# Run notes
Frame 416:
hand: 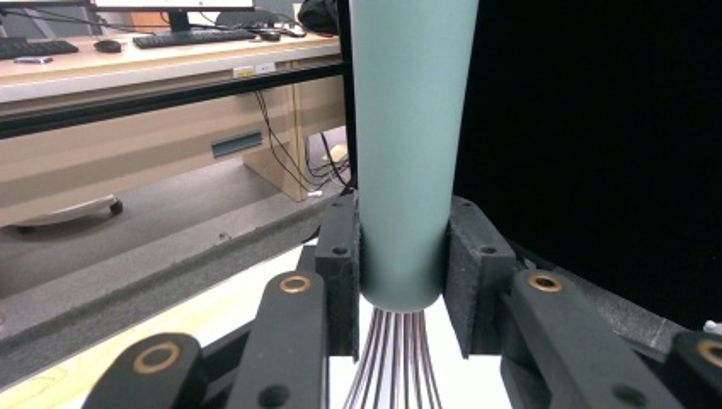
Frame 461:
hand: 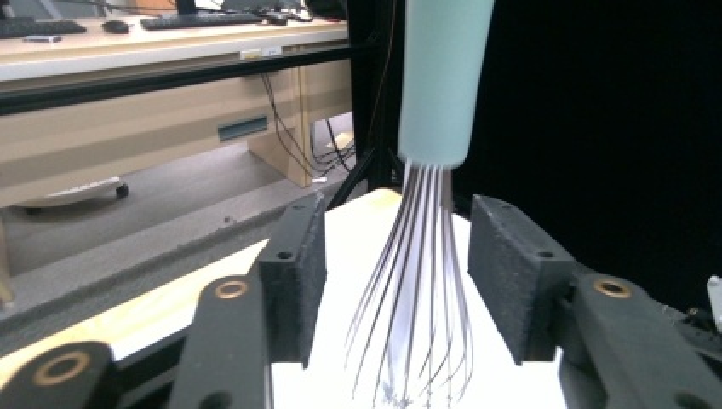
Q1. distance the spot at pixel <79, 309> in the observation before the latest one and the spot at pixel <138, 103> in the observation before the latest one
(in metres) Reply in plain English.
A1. distance from the spot at pixel <79, 309> in the observation before the latest one to the spot at pixel <138, 103> in the observation before the latest one is roughly 0.81 m

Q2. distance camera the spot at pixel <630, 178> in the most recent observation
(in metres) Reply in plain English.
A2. Seen from the camera, the spot at pixel <630, 178> in the most recent observation lies at a depth of 0.67 m.

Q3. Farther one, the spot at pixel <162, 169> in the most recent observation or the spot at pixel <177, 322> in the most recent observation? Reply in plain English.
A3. For the spot at pixel <162, 169> in the most recent observation versus the spot at pixel <177, 322> in the most recent observation, the deeper object is the spot at pixel <162, 169> in the most recent observation.

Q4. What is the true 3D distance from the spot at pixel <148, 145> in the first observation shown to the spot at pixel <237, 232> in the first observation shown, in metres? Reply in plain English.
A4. As the crow flies, the spot at pixel <148, 145> in the first observation shown to the spot at pixel <237, 232> in the first observation shown is 0.51 m.

